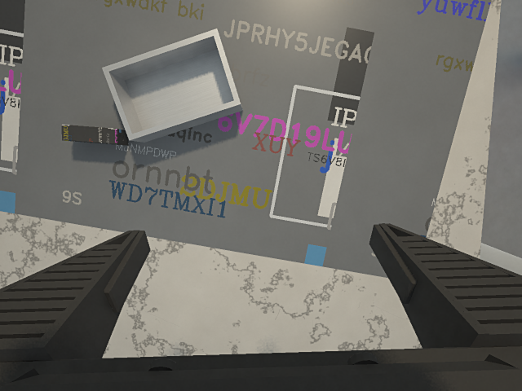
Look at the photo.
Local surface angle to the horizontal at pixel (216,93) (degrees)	0°
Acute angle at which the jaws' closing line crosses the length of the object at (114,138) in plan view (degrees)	6°
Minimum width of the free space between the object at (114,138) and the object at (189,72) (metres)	0.011 m
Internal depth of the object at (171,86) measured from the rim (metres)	0.027 m
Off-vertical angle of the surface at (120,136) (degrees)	2°
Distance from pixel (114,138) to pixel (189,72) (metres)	0.096 m
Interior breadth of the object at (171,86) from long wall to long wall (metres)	0.056 m
